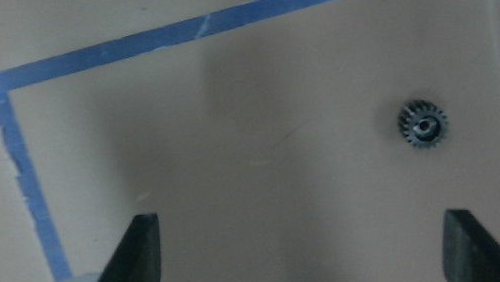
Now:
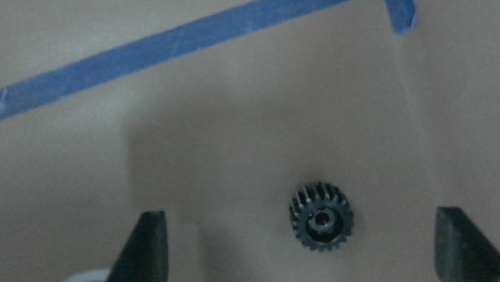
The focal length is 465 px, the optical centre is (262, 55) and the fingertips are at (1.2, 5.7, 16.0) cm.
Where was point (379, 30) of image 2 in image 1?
out of view
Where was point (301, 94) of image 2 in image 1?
[416, 35]
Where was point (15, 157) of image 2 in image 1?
[210, 65]
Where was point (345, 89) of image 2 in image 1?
[449, 33]
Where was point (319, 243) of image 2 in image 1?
[421, 141]
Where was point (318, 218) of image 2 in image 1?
[421, 124]
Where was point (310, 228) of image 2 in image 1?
[415, 131]
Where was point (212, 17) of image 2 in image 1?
out of view
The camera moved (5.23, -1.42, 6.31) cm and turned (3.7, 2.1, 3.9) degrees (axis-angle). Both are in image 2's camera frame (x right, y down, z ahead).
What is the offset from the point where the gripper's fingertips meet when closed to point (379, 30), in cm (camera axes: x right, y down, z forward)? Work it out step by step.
Same point in image 1: out of view, so can't triangulate
Depth ≈ 16.4 cm
Right of the camera = (x − centre x) × depth ÷ focal length = (379 − 262) × 16.4 ÷ 465 = 4.1 cm
Down from the camera = (y − centre y) × depth ÷ focal length = (30 − 55) × 16.4 ÷ 465 = -0.9 cm
From the fingertips = (right, down, depth) − fingertips = (4.1, -0.9, 16.4) − (1.2, 5.7, 16.0) = (2.9, -6.6, 0.4) cm
Would the fingertips close on that exact spot? no
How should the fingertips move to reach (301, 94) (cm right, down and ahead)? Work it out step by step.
Same point in image 1: (416, 35)
Lens distortion: small
Corrected for the turn = (416, 35) rotated by (-3.7, -2.1, -3.9) degrees = (396, 55)
Parallax in x = 396 − 301 = 95 px
Pixels from centre = 396 − 262 = 134 px
Depth = (focal length × move right − pixels from centre × move ahead) ÷ parallax = (465 × 5.23 − 134 × 6.31) ÷ 95 = (2431.95 − 845.54) ÷ 95 = 1586.41 ÷ 95 = 16.7 cm
Right of the camera = (x − centre x) × depth ÷ focal length = (301 − 262) × 16.7 ÷ 465 = 1.4 cm
Down from the camera = (y − centre y) × depth ÷ focal length = (94 − 55) × 16.7 ÷ 465 = 1.4 cm
From the fingertips = (right, down, depth) − fingertips = (1.4, 1.4, 16.7) − (1.2, 5.7, 16.0) = (0.2, -4.3, 0.7) cm
Would the fingertips close on that exact spot? no
